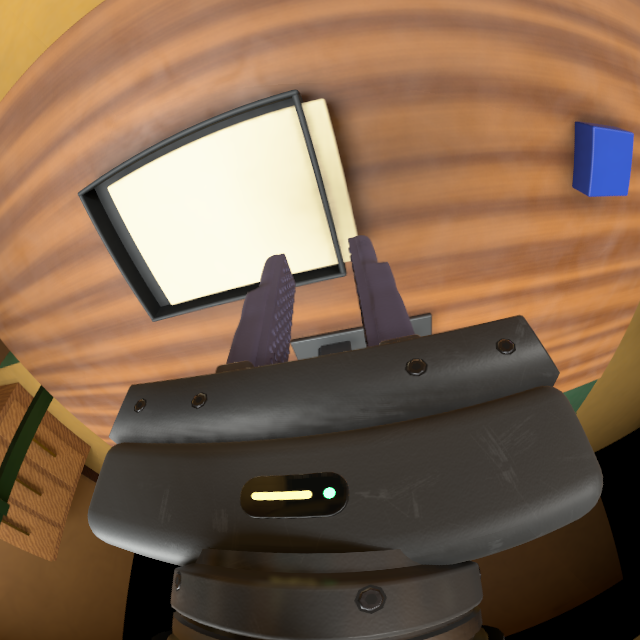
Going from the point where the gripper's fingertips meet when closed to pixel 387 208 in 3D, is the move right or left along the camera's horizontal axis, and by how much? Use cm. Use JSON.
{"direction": "right", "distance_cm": 5.0}

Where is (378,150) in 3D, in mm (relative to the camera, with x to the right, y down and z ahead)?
(40, -117, 183)

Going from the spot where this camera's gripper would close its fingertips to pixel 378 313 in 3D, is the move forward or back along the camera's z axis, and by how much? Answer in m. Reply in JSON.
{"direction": "back", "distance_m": 0.057}

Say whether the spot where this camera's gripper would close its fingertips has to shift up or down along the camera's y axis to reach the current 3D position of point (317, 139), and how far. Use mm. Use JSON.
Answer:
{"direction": "up", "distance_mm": 80}

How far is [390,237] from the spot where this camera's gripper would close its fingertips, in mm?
101

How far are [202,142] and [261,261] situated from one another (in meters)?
0.095

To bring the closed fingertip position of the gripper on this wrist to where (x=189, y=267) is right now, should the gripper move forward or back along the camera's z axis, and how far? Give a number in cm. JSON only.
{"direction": "forward", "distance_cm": 6.7}

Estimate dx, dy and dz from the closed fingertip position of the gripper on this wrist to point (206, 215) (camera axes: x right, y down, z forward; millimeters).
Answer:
(-79, -43, 40)

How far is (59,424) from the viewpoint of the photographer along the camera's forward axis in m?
2.002

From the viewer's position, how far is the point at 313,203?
188 millimetres

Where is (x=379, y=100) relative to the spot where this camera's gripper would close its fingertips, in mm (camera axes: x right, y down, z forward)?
(39, -115, 10)

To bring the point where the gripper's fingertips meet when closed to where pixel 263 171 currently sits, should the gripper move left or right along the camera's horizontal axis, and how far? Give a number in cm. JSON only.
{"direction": "left", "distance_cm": 3.6}

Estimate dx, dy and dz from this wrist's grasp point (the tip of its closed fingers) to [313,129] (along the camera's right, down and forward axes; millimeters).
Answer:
(-4, -85, 6)

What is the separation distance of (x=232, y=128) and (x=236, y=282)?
4.54 inches

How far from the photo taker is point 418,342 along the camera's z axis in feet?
0.210

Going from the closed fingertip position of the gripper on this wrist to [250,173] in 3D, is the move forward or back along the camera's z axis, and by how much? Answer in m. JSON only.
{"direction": "forward", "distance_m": 0.023}

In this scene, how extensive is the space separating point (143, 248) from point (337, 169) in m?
0.157

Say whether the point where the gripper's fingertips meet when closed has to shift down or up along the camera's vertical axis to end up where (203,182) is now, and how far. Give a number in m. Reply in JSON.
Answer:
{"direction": "up", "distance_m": 0.062}

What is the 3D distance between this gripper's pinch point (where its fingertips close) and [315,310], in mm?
126

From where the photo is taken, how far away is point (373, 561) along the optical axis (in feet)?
0.105
